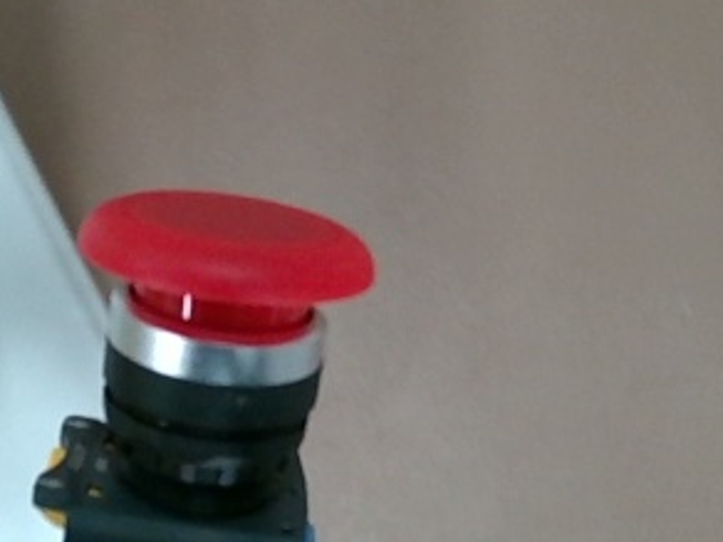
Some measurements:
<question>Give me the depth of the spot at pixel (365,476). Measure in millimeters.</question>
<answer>About 408 millimeters</answer>
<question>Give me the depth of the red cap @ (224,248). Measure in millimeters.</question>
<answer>About 121 millimeters</answer>
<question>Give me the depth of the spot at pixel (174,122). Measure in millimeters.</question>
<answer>About 386 millimeters</answer>
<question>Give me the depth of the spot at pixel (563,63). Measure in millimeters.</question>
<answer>About 416 millimeters</answer>
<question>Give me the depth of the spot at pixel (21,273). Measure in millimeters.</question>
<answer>About 262 millimeters</answer>
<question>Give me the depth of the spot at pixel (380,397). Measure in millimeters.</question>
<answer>About 408 millimeters</answer>
